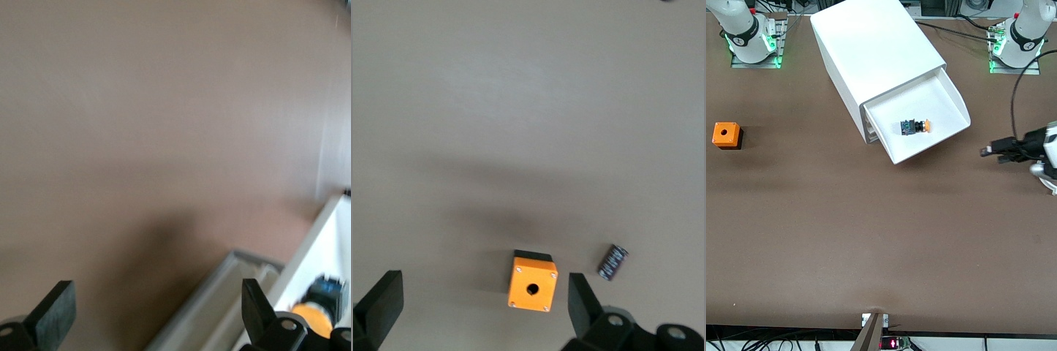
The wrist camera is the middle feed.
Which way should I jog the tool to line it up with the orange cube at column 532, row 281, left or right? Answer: right
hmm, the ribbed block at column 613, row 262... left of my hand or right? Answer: right
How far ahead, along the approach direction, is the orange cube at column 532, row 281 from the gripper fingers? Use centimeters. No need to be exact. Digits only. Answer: 29
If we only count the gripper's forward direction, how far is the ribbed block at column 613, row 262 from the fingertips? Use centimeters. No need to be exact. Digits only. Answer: 33
